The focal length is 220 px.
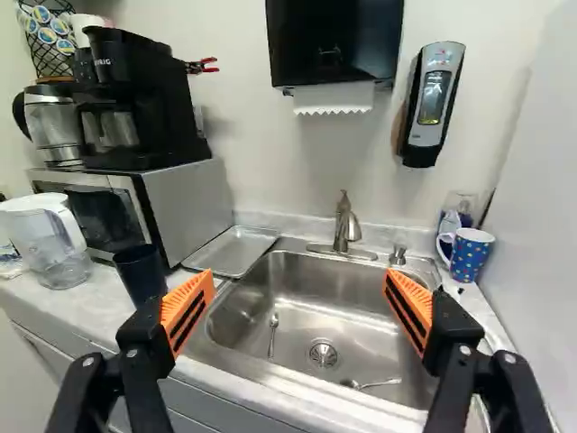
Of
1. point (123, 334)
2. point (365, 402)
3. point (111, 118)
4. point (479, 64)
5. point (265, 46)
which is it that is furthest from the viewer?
point (265, 46)

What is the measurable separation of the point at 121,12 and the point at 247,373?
1.310 metres

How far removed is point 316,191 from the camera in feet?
2.792

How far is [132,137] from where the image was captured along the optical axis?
66.8 cm

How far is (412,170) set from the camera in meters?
0.718

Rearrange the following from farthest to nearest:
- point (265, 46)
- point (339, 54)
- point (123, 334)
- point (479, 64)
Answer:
point (265, 46), point (479, 64), point (339, 54), point (123, 334)

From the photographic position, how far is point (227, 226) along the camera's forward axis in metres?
0.933

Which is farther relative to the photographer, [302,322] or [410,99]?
[302,322]

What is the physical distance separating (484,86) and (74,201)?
1219mm

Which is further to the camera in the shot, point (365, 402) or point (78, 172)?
point (78, 172)

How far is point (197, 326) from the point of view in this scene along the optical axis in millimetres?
511

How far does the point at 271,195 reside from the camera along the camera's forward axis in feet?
3.012

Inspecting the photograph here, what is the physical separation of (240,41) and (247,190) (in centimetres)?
52.3

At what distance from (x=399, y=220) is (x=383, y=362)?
1.535ft

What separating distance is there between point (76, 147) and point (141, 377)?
928 millimetres

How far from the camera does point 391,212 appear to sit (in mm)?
794

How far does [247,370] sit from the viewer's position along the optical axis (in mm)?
416

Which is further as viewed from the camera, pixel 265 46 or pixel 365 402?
pixel 265 46

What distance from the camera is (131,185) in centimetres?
53.3

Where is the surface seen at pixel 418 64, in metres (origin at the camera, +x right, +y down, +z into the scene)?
(0.311, -0.410, 0.539)

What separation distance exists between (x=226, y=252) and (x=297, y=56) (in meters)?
0.644

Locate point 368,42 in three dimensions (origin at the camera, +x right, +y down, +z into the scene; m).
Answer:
(0.151, -0.385, 0.447)

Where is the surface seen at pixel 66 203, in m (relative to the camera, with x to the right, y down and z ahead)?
(-0.635, -0.062, 0.582)
